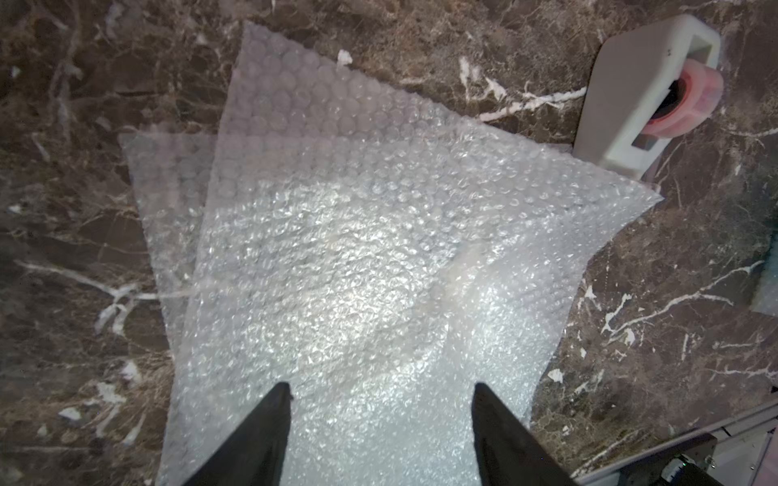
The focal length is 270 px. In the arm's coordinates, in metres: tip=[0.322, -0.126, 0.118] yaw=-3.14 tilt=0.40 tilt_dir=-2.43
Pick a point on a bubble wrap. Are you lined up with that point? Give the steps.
Bubble wrap: pixel (358, 252)
Spot straight below the gripper: (335, 287)
Error right in the image ≈ 0.017 m
Error up in the image ≈ 0.023 m
Image right, in the arm's axes = (cos(yaw), sin(yaw)) = (cos(-3.14), sin(-3.14)) = (-1.000, -0.002)
Image up, in the arm's axes = (-sin(yaw), cos(yaw)) = (0.002, -1.000)
Move = error right * image right + error up * image up = 0.017 * (-1.000, -0.002) + 0.023 * (0.002, -1.000) = (-0.017, -0.023) m
Goal = tip + move = (0.322, -0.126) + (-0.017, -0.023) = (0.305, -0.149) m
Length of the move = sqrt((-0.017)^2 + (-0.023)^2) = 0.029 m
Lined up (within 0.02 m)? 0.029 >= 0.02, so no
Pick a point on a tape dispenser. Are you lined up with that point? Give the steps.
Tape dispenser: pixel (644, 97)
Spot straight below the gripper: (335, 287)
Error right in the image ≈ 0.212 m
Error up in the image ≈ 0.122 m
Image right, in the arm's axes = (cos(yaw), sin(yaw)) = (cos(-3.14), sin(-3.14)) = (-1.000, -0.002)
Image up, in the arm's axes = (-sin(yaw), cos(yaw)) = (0.002, -1.000)
Move = error right * image right + error up * image up = 0.212 * (-1.000, -0.002) + 0.122 * (0.002, -1.000) = (-0.212, -0.122) m
Goal = tip + move = (0.322, -0.126) + (-0.212, -0.122) = (0.110, -0.248) m
Length of the move = sqrt((-0.212)^2 + (-0.122)^2) = 0.245 m
Lined up (within 0.02 m)? 0.245 >= 0.02, so no
